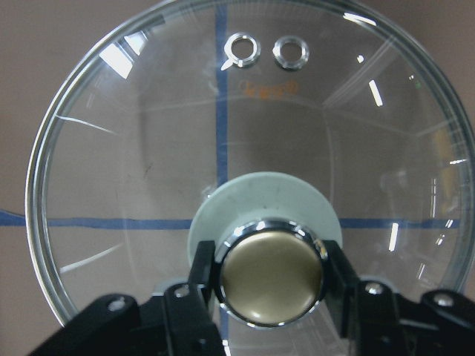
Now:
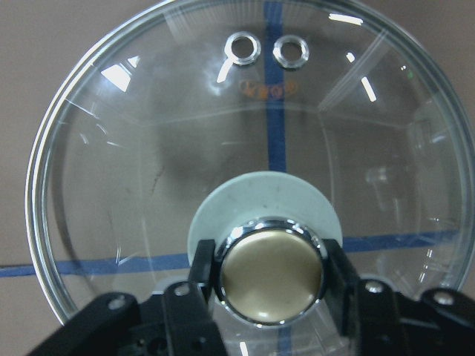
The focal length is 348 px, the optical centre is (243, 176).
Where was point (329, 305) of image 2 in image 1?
on the gripper
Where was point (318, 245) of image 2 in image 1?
moved
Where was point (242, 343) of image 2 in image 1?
hidden
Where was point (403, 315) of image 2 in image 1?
on the gripper
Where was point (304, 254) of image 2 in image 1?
moved
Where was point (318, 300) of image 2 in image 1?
moved
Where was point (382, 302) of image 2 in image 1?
on the gripper
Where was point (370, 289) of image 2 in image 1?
on the gripper
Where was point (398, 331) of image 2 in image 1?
on the gripper
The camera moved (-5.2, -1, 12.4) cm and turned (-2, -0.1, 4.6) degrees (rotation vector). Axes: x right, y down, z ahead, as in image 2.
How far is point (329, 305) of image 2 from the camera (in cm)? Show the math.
Match in image 1: it moves with the camera, so can't triangulate
Estimated depth ≈ 14.0 cm
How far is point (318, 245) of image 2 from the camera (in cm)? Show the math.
Match in image 1: it moved, so can't triangulate
Estimated depth ≈ 13.4 cm
